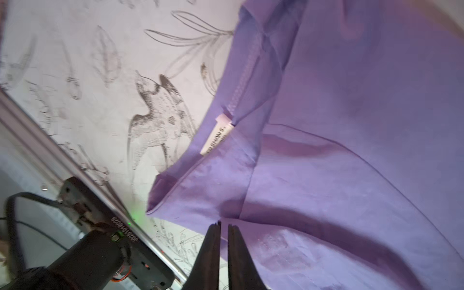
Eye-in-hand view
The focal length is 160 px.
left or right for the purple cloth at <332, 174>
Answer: right
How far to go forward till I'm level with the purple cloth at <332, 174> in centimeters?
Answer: 4.0
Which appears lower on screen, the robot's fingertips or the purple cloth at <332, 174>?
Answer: the robot's fingertips
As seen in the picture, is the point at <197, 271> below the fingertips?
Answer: yes
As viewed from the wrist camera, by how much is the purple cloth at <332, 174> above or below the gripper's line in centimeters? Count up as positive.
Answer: +1.0
